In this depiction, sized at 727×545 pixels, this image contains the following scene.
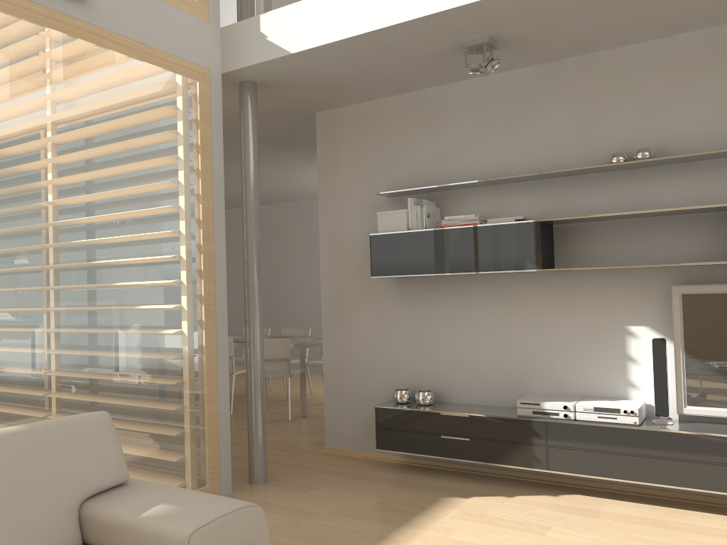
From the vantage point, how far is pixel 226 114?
502 centimetres

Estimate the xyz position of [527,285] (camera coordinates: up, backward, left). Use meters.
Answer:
(-0.09, -4.13, -1.08)

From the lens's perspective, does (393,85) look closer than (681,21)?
No

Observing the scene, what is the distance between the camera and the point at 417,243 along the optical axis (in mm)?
4218

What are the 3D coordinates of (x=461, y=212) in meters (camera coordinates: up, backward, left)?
(0.42, -4.37, -0.68)

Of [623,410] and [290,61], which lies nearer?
[623,410]

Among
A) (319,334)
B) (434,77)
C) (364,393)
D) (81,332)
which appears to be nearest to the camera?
(81,332)

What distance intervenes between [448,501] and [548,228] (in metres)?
1.77

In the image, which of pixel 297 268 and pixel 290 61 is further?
pixel 297 268

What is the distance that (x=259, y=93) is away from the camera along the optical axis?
451 centimetres

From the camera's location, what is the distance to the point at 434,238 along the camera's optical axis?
13.6 feet

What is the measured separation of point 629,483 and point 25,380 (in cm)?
338

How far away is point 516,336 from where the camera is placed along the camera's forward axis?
416 cm

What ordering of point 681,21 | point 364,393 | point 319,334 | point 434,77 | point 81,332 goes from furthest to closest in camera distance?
point 319,334 → point 364,393 → point 434,77 → point 681,21 → point 81,332

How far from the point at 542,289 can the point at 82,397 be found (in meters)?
2.78

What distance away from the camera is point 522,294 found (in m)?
4.14

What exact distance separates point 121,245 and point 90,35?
110 centimetres

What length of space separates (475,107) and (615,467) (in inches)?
96.6

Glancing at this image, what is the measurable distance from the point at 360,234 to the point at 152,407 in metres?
2.02

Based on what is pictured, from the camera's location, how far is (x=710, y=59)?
358cm

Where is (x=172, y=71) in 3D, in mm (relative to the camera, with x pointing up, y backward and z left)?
(1194, -3736, 1131)

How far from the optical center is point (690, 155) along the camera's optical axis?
11.3 ft

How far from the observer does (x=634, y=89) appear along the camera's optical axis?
379 cm
